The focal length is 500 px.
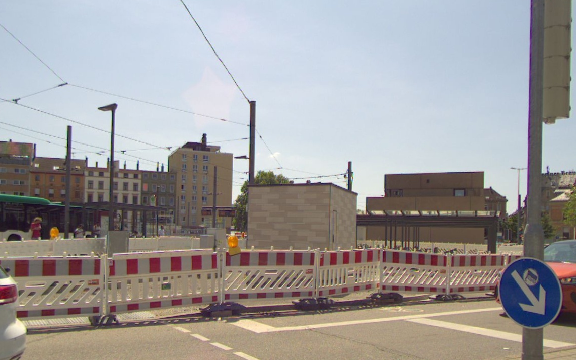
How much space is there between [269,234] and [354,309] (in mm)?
6369

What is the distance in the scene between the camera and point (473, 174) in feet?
163

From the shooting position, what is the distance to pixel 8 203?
2825cm

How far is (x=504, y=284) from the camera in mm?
4751

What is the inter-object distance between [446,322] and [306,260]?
113 inches

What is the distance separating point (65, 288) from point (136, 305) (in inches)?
169

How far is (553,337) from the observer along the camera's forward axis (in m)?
7.32

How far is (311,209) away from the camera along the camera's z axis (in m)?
15.2

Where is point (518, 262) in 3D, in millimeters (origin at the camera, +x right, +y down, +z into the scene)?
(2014, 715, 4622)

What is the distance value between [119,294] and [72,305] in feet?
11.8

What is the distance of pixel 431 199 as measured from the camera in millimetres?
41979

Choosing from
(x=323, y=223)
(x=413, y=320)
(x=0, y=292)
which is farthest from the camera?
(x=323, y=223)

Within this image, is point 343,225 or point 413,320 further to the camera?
point 343,225

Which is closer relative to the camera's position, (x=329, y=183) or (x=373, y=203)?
(x=329, y=183)

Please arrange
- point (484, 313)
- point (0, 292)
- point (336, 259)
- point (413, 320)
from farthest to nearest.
1. point (336, 259)
2. point (484, 313)
3. point (413, 320)
4. point (0, 292)

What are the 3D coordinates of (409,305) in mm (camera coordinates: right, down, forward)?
(2486, 2512, 10481)

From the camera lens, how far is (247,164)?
72.9 ft

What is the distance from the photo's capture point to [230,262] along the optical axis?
9.19 metres

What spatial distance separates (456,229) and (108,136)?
33654mm

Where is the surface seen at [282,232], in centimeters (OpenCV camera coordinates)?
(-19, 157, 1546)

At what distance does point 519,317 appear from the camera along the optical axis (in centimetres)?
464

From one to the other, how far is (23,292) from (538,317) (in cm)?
435

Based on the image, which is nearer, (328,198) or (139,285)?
(139,285)
